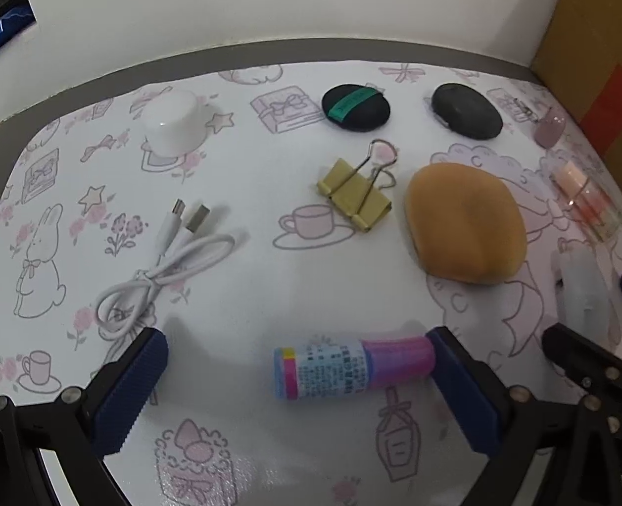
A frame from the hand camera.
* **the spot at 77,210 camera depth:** 134 mm
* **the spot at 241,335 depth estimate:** 112 mm
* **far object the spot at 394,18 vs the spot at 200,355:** The spot at 394,18
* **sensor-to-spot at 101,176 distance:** 144 mm
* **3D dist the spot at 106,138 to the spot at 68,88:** 135 mm
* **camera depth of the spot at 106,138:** 158 mm
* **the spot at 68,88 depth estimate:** 192 mm
